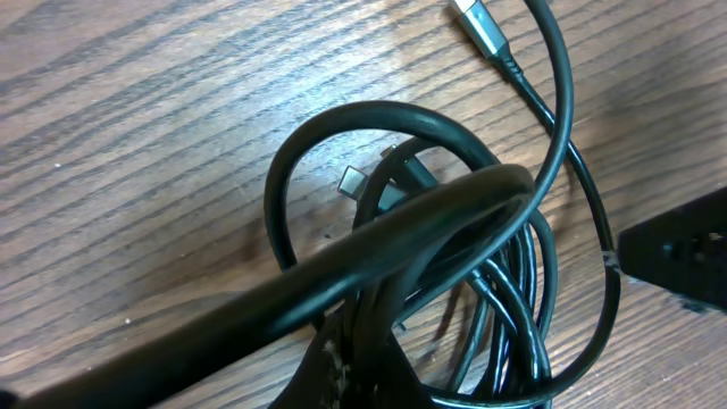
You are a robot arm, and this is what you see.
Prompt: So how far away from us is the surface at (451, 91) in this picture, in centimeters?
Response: Depth: 15.4 cm.

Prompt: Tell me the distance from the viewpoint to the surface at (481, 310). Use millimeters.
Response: That's 147 mm.

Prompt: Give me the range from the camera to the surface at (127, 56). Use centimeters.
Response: Roughly 12.9 cm from the viewpoint.

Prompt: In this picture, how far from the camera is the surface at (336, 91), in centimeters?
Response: Looks like 14.4 cm.

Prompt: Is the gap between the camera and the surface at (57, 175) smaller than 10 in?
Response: Yes.

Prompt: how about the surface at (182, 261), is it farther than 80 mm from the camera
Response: Yes.

